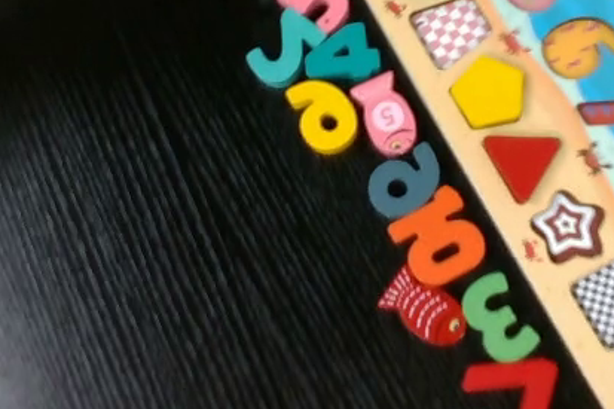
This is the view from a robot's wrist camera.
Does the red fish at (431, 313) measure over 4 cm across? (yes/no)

no

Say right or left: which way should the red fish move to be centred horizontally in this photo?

left

